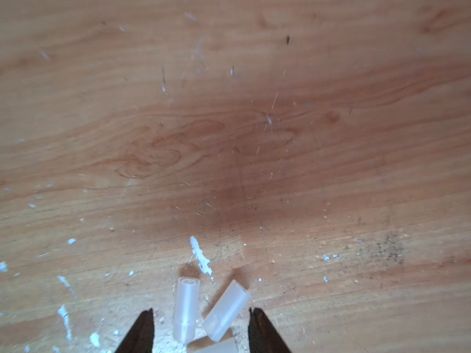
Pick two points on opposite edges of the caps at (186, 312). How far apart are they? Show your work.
Actual size ~ 4.3 cm
Edges: (183, 343), (190, 277)
Size in the image = sqrt((190 - 183)**2 + (343 - 277)**2) = 66 px
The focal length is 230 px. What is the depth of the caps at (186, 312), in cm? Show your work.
Distance from the camera = focal length * actual size / size in the image = 230 * 4.3 / 66 = 15.0 cm
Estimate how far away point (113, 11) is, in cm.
17.1
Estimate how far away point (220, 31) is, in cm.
17.3
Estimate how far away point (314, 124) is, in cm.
17.2
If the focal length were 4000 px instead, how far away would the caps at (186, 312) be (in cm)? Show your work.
Distance from the camera = focal length * actual size / size in the image = 4000 * 4.3 / 66 = 260.6 cm
